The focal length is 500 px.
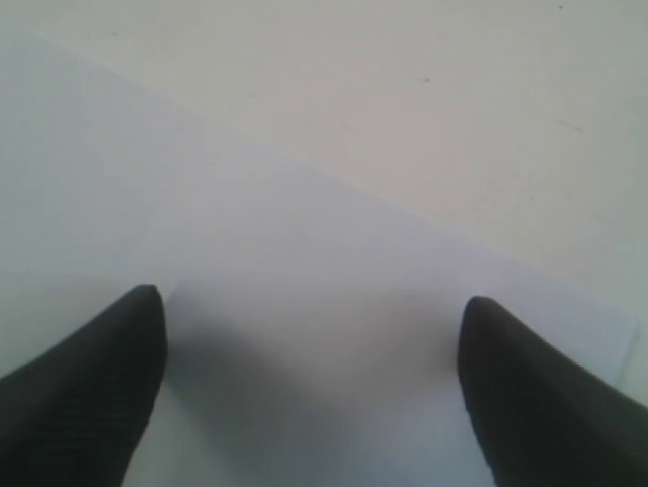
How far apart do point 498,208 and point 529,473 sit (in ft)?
0.259

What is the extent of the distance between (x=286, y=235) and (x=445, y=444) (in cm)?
6.9

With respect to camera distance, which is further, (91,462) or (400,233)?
(400,233)

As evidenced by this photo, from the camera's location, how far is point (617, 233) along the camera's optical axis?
5.65 inches

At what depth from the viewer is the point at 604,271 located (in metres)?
0.142

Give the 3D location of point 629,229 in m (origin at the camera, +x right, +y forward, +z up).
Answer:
(0.086, 0.144, 0.004)

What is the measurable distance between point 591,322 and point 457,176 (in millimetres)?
53

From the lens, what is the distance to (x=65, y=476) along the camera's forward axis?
6.6cm

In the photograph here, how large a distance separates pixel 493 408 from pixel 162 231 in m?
0.092

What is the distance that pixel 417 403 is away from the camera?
135mm

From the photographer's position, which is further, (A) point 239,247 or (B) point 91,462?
(A) point 239,247

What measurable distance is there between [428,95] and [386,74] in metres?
0.014

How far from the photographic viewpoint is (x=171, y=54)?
143 millimetres

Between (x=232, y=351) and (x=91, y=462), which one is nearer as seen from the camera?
(x=91, y=462)

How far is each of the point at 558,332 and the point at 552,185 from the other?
0.135ft

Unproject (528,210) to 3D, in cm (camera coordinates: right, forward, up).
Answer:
(5.8, 14.3, 0.9)

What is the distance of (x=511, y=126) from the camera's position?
0.146 meters

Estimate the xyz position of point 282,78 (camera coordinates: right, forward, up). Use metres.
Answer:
(-0.012, 0.144, 0.048)

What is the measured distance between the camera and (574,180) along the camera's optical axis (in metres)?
0.145

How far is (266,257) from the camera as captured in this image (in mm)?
137

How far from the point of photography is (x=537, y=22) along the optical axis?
0.492 feet
